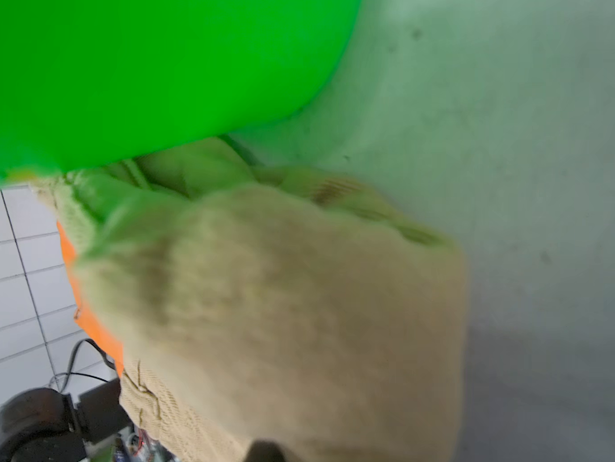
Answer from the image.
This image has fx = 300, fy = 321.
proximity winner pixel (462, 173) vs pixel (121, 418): pixel (462, 173)
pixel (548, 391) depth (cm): 6.1
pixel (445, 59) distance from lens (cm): 6.1
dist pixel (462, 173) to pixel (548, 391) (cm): 4.7
